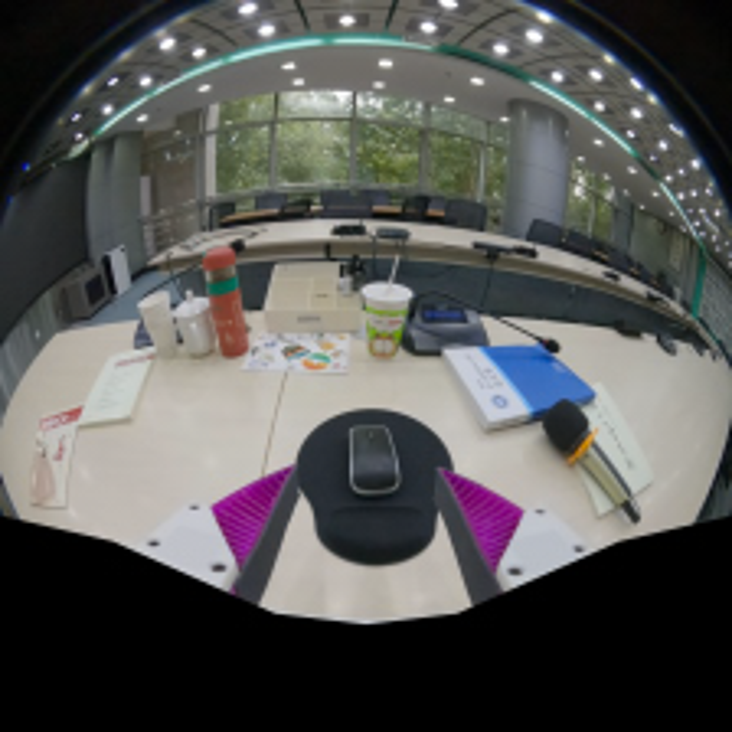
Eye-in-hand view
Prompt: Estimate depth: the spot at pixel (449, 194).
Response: About 471.5 centimetres

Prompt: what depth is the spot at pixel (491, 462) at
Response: About 37.0 centimetres

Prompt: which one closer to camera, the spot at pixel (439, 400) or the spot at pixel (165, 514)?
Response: The spot at pixel (165, 514)

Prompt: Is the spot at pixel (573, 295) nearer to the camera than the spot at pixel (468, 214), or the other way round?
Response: The spot at pixel (573, 295)

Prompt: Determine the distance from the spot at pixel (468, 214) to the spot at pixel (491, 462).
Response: About 313.8 centimetres

